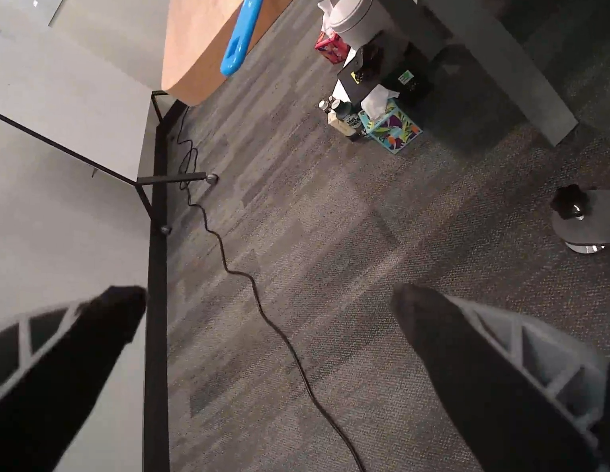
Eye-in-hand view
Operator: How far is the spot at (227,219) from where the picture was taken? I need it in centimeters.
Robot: It's about 179.4 cm away.
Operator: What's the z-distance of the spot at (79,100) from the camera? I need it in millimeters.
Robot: It's 1988 mm away.
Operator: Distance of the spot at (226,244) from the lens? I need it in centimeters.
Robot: It's about 170.9 cm away.
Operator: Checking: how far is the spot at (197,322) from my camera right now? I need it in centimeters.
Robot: About 163.6 cm from the camera.
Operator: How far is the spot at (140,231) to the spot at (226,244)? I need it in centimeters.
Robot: 71.1 cm or so.
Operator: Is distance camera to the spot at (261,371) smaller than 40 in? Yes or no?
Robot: no
